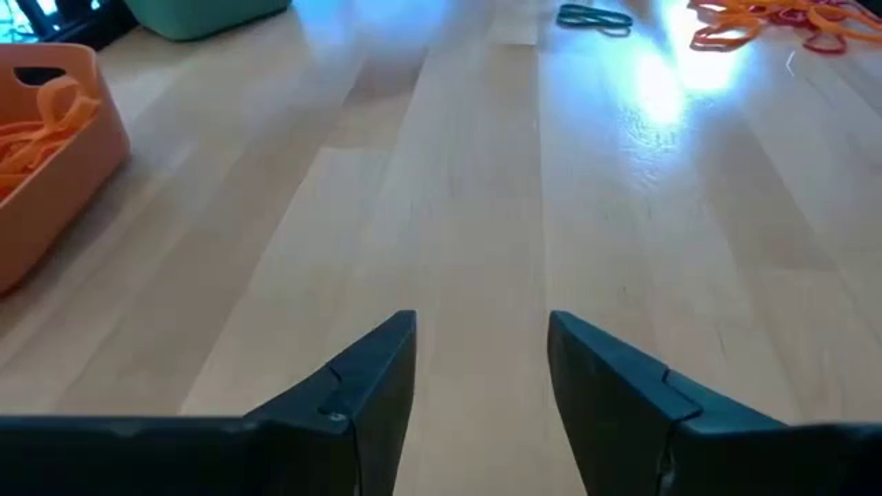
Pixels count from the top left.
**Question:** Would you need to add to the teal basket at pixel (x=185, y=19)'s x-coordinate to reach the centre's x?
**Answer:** yes

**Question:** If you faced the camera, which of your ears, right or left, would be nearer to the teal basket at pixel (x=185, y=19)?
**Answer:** right

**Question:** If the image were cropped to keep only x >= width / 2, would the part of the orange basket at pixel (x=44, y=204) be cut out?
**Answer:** yes

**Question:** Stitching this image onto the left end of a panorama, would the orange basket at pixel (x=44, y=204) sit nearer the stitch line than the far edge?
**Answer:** no

